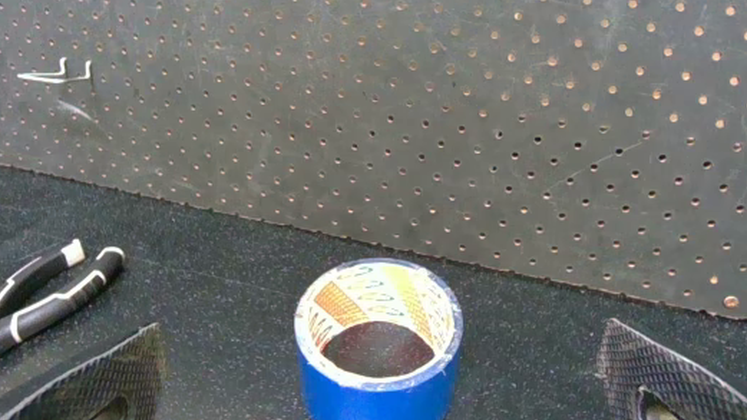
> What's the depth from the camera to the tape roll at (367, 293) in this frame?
Somewhere near 10.8in.
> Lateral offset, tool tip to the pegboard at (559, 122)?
Best guess: 4.5in to the right.
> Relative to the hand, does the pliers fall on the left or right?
It's left for the pliers.
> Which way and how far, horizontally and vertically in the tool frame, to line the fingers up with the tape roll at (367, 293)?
It's 0.5in to the left and 4.4in down in the gripper's frame.
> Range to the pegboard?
12.3in or so.
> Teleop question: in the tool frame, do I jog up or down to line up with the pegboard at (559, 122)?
To aim directly at the pegboard at (559, 122), the end effector must shift, in its own frame, down.
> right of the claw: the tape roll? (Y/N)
N
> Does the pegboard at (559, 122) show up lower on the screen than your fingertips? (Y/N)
N.
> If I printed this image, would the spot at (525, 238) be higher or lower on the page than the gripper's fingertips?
The spot at (525, 238) is higher in the image.
